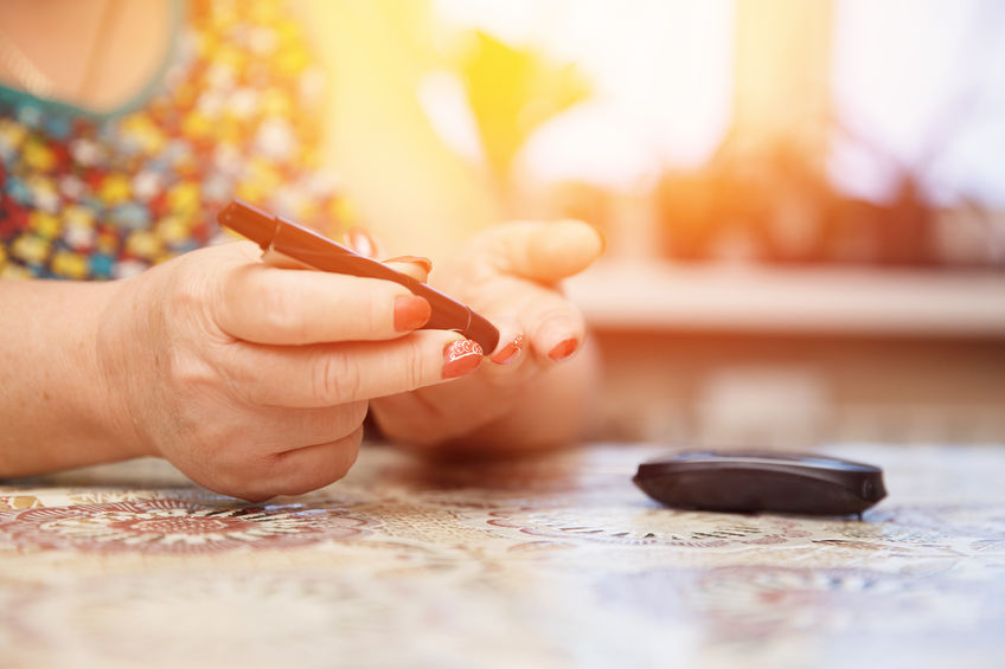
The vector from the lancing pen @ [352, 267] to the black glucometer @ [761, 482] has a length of 0.17 m.
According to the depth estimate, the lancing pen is 0.37 m from the camera.
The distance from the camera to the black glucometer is 0.44 m.
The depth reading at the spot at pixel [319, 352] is 0.38 m.
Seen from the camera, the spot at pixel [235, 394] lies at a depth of 0.39 m.
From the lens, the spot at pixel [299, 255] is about 0.37 m away.
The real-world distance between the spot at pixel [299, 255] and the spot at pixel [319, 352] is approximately 0.03 m.
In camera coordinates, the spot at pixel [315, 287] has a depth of 0.36 m.
